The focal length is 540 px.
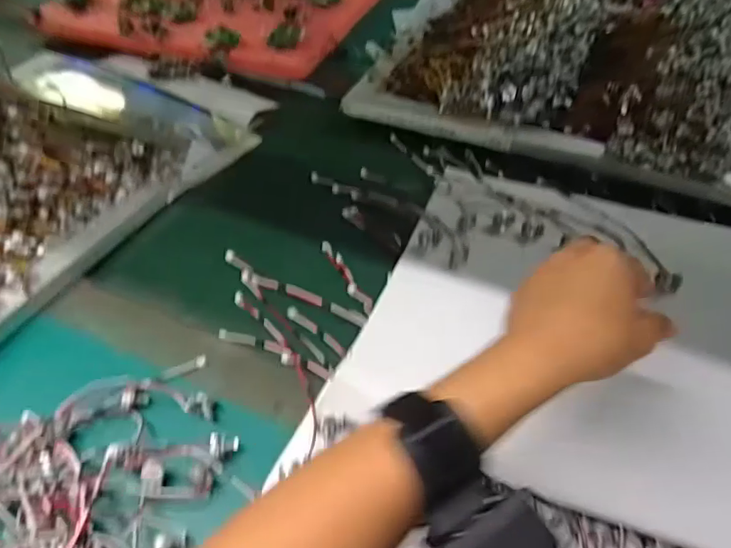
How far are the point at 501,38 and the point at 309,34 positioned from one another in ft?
0.952

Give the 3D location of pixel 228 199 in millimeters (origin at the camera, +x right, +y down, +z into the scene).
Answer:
(-188, -102, 743)

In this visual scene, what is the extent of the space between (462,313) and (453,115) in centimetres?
31.1

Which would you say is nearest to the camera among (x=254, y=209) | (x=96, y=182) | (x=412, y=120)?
(x=96, y=182)

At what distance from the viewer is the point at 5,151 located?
0.580 m

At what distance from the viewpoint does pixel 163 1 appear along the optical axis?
88.5cm

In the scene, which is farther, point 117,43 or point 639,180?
point 117,43

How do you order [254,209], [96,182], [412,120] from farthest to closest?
[254,209] > [412,120] > [96,182]

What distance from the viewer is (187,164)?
2.088 ft

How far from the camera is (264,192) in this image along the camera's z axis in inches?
29.41

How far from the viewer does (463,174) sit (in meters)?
0.618

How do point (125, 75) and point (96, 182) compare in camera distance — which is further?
point (125, 75)

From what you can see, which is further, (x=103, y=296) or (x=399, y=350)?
(x=103, y=296)

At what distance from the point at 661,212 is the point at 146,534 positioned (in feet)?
1.946

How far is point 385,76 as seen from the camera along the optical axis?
2.419ft

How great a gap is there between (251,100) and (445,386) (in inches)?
23.80

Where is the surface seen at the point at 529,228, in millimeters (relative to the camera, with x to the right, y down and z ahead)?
(165, -46, 536)

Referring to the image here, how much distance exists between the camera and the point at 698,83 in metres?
0.580

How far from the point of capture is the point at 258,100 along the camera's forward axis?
0.745 metres

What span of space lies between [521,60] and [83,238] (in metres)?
0.521

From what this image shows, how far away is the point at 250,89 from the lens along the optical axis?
0.764 meters

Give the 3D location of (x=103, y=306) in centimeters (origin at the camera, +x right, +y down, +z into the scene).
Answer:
(-25.2, 3.1, 52.4)

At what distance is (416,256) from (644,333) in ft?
0.870
